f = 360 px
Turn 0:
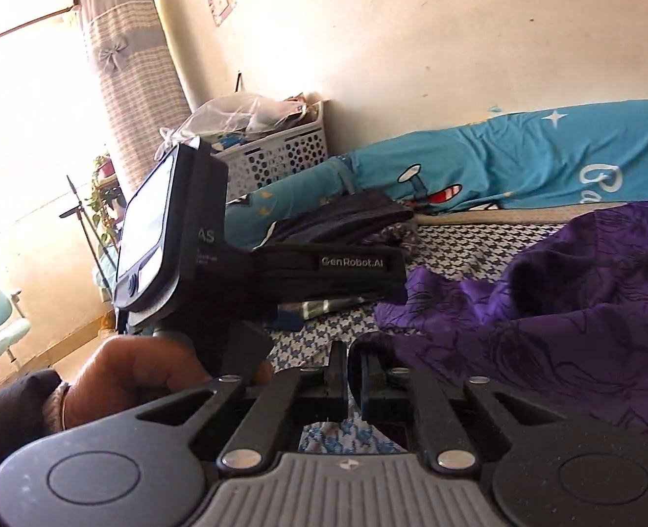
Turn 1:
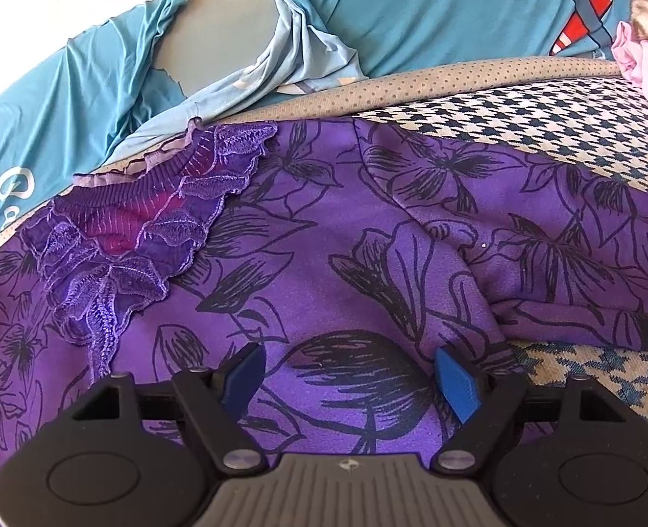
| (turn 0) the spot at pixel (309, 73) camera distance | 95.2 centimeters. |
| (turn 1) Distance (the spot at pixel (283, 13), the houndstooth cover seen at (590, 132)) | 30.5 centimeters. |
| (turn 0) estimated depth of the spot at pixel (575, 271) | 32.9 centimeters. |
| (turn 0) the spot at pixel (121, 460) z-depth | 5.1 centimeters. |
